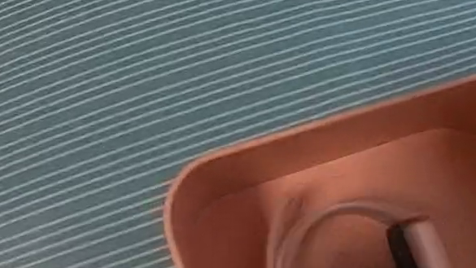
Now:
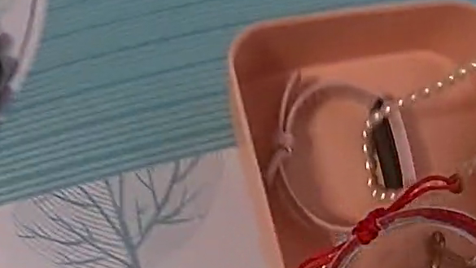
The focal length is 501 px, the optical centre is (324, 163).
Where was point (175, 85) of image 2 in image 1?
[111, 218]
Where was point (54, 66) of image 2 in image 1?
out of view
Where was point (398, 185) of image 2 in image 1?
out of view
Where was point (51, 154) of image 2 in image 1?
out of view
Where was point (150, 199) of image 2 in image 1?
out of view
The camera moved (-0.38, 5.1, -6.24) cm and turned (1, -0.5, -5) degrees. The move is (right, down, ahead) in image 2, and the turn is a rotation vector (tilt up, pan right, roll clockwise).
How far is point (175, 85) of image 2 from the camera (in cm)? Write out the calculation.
Same point in image 1: (111, 218)
Lens distortion: too large to triangulate
Depth by eye: about 22.1 cm
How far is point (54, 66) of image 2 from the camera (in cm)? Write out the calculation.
Same point in image 1: out of view, so can't triangulate
Depth by eye: about 21.2 cm
